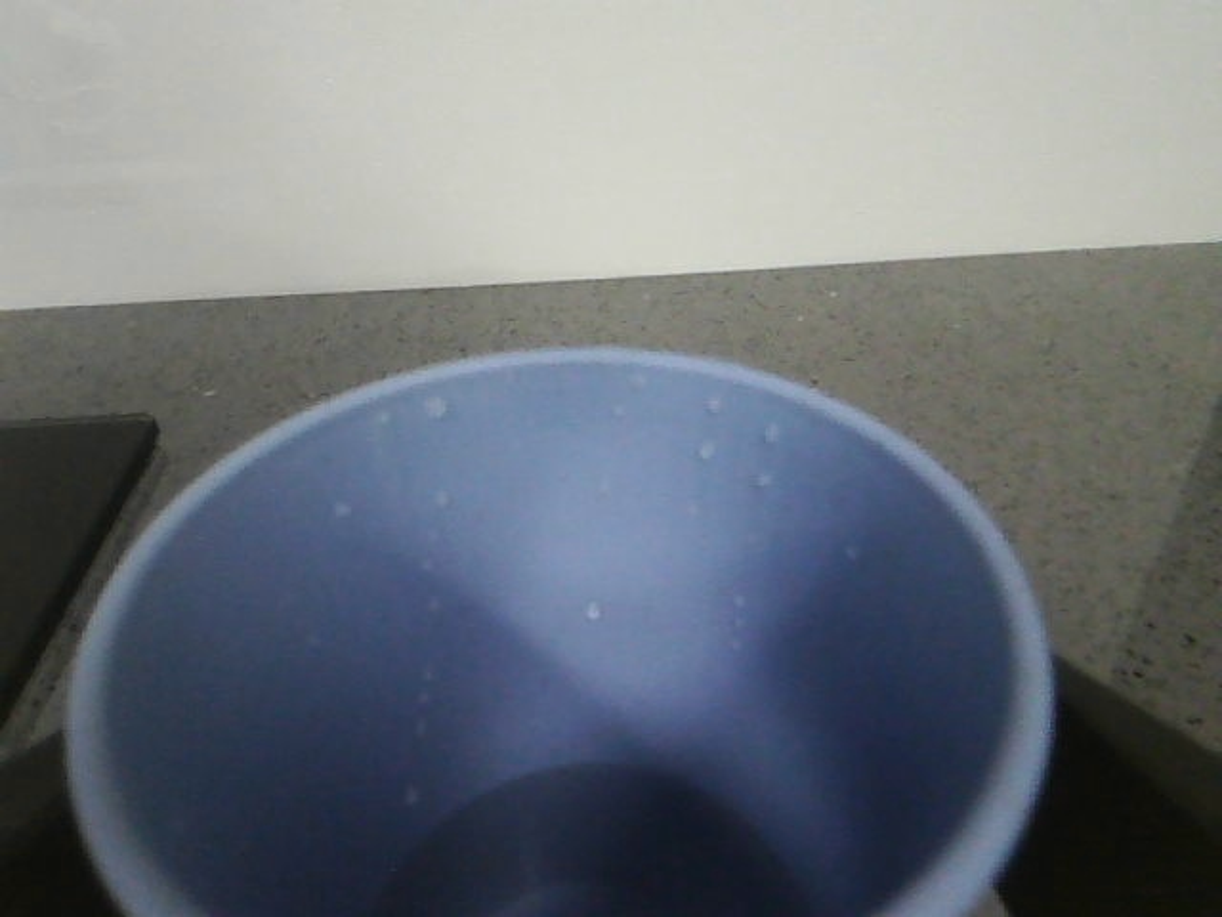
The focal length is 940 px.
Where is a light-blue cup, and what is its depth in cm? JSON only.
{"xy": [554, 631], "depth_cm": 11.9}
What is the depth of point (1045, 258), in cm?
43.4
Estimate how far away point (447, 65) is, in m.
0.35
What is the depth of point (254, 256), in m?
0.38
